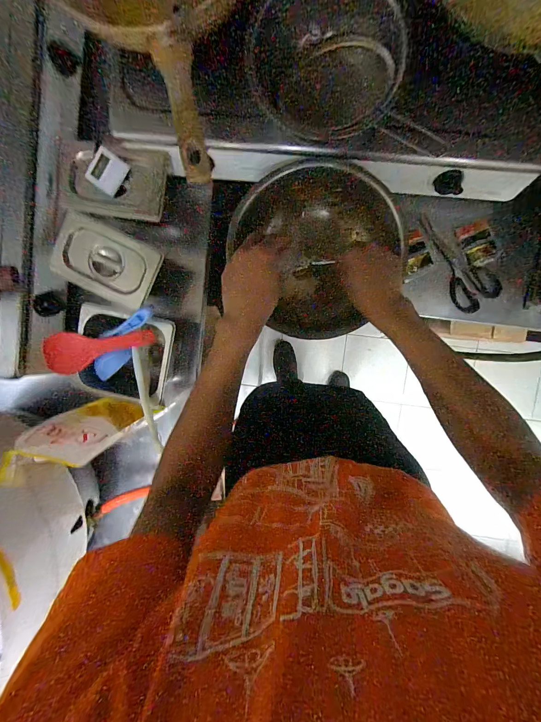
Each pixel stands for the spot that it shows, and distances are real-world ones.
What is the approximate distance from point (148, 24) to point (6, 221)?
362 millimetres

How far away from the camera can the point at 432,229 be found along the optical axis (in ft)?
1.924

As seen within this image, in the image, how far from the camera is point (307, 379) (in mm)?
1418

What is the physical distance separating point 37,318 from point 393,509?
680 mm

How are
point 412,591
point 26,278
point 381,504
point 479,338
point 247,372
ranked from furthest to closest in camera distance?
1. point 247,372
2. point 479,338
3. point 26,278
4. point 381,504
5. point 412,591

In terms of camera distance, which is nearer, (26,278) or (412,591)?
(412,591)

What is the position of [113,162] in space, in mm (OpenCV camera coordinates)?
(-258, -327, 516)

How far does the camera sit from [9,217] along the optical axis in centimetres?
51.6

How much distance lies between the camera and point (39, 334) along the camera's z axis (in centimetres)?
61.1

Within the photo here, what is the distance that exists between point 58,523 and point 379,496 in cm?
49.0

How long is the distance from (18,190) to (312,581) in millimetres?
694

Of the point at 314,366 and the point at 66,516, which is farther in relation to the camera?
the point at 314,366

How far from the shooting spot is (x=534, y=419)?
4.553ft

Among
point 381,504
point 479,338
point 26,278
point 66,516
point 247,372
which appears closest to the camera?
point 381,504

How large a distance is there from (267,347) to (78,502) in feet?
3.237

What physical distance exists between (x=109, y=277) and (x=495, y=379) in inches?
63.01

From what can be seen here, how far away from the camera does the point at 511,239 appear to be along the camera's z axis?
1.865 feet

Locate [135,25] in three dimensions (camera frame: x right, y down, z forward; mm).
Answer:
(-182, -450, 420)

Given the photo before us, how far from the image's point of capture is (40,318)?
23.91 inches

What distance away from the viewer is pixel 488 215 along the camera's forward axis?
0.564m

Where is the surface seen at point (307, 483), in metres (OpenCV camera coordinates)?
(0.040, 0.134, 0.341)

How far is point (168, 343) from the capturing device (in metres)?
0.552

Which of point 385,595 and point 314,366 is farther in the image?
point 314,366
